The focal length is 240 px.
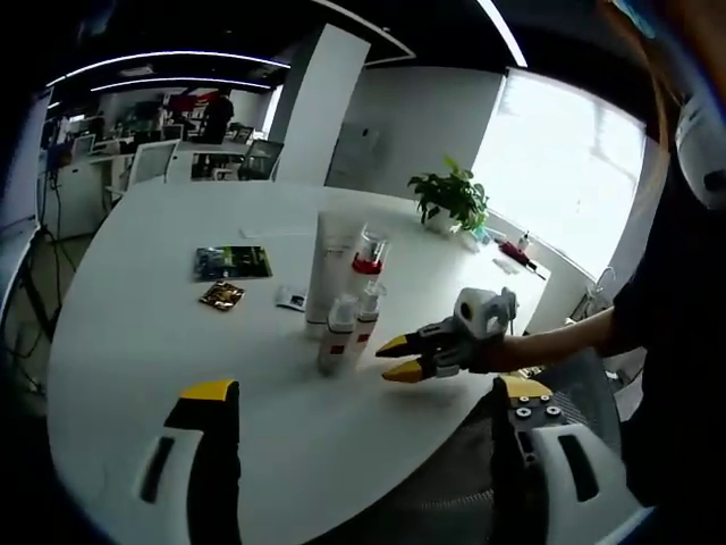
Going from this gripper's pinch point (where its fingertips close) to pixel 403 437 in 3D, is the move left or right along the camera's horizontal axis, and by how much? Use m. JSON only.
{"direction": "right", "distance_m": 0.045}

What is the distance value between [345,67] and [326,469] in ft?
11.15

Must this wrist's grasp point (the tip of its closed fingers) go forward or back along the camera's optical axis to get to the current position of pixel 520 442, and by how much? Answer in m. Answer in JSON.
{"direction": "back", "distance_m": 0.073}

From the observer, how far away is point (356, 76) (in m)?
2.32

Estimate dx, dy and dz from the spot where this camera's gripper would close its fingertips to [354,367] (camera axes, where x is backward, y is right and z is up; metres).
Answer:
(-0.190, -0.016, -0.080)

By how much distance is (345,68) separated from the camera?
2.18m

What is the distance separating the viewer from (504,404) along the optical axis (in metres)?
0.08

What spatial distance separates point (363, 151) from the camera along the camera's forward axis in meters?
3.23

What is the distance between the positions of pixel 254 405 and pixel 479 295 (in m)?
0.30

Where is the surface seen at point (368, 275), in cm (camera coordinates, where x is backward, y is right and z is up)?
(-30.5, 0.1, -0.3)

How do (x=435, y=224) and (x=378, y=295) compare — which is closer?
(x=378, y=295)

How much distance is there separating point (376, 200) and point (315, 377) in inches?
46.89

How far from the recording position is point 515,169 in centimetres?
196.2

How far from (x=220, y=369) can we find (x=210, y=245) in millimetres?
323

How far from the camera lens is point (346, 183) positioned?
3.59 m

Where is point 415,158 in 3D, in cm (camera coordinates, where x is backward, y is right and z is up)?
(-272.3, 60.3, 143.2)

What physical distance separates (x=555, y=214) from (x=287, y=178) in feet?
9.98

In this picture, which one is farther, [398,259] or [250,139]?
[250,139]

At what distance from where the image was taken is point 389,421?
25.2cm

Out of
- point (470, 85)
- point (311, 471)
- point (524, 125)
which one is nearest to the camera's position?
point (311, 471)

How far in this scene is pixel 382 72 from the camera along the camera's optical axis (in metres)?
2.78

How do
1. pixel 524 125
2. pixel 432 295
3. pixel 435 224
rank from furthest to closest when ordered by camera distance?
pixel 524 125
pixel 435 224
pixel 432 295

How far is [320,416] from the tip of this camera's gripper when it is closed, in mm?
166

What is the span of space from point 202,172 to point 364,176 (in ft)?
8.76

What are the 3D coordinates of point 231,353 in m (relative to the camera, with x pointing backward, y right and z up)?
(-0.263, -0.176, -0.105)

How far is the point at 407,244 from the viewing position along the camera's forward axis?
0.81m

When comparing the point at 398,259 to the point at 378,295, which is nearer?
the point at 378,295
